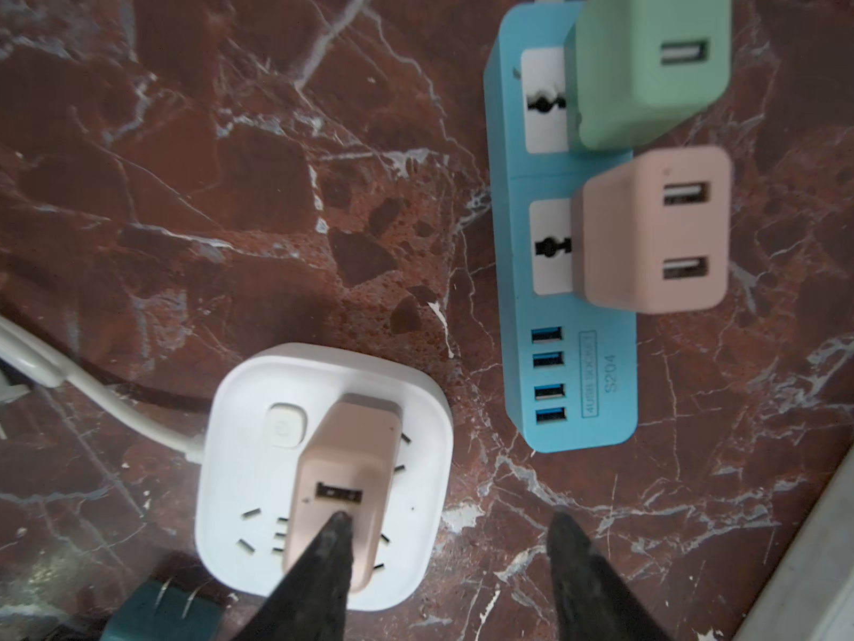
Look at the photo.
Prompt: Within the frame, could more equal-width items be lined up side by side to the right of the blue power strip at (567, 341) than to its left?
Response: No

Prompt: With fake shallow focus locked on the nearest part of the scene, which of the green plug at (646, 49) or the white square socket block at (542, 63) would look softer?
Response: The white square socket block

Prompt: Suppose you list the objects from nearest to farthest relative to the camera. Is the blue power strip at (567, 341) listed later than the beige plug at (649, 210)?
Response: Yes

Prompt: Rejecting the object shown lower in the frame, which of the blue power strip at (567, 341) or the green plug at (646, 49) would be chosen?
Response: The green plug

